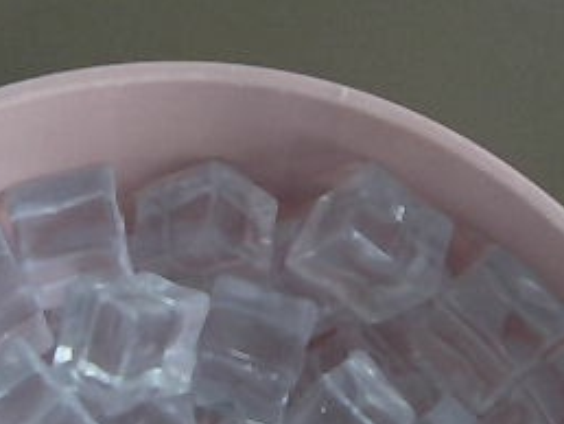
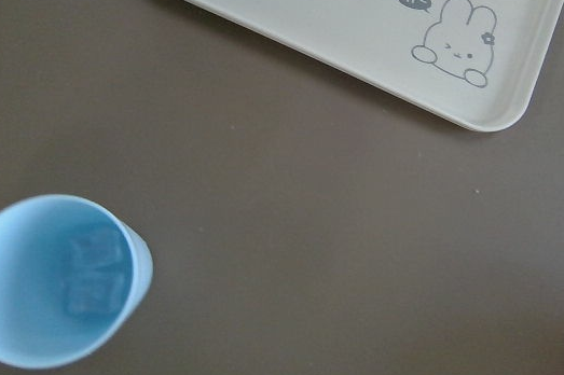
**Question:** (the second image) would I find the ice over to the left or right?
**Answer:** Left.

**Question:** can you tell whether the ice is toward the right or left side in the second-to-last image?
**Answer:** Right.

